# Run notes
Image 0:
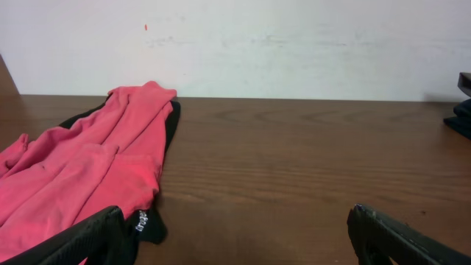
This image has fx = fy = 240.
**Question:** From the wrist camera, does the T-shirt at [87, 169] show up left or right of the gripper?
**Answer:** left

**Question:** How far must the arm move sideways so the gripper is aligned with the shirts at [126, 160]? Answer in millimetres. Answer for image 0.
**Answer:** 162 left

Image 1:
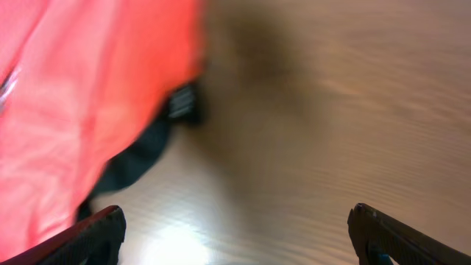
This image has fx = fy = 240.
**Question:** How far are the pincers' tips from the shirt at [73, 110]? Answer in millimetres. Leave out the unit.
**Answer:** 189

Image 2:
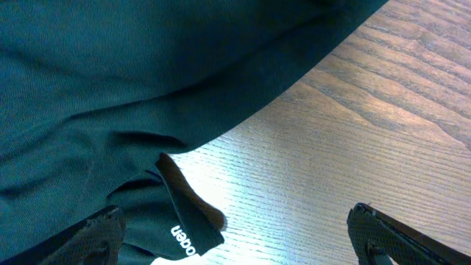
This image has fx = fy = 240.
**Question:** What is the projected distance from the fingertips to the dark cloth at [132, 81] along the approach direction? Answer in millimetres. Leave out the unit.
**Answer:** 89

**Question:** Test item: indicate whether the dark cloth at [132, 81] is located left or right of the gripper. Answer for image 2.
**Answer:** left

